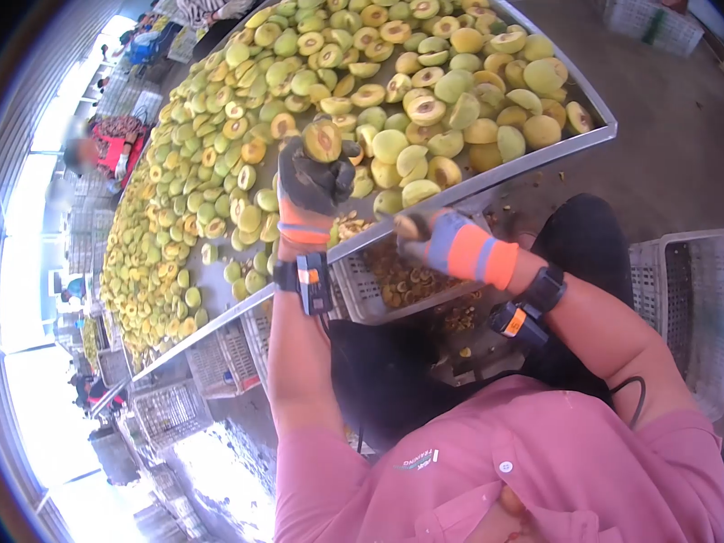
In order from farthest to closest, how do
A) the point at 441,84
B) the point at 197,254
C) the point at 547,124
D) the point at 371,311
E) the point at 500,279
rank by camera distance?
the point at 197,254 > the point at 371,311 > the point at 441,84 > the point at 547,124 > the point at 500,279

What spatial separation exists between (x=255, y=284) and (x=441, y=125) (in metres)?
0.487

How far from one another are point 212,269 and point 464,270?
2.277 feet

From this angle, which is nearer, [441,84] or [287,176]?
[287,176]

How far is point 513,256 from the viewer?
10.07 inches

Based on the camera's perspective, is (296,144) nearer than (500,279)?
No

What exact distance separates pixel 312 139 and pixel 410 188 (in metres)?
0.156

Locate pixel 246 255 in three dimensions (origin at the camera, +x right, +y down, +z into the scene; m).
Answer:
(-0.283, -0.041, 0.640)

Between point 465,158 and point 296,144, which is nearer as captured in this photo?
point 296,144

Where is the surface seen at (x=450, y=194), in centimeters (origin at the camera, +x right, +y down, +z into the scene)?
(12.0, -10.8, 36.1)

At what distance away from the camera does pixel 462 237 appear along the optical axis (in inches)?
11.25

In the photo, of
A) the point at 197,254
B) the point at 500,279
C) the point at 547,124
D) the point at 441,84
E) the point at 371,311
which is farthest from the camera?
the point at 197,254

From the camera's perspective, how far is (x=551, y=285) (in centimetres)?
23.3

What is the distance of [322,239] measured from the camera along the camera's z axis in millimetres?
340

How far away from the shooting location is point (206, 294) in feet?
2.439

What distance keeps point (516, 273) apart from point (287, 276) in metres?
0.260

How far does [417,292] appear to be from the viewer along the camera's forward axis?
29.63 inches

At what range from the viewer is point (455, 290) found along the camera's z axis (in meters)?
0.563

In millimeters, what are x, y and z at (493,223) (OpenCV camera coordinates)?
(386, -148, 757)

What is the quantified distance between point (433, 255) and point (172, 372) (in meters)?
2.287

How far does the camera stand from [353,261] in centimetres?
73.9

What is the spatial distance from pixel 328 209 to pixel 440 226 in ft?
0.464

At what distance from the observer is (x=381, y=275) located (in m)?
0.803
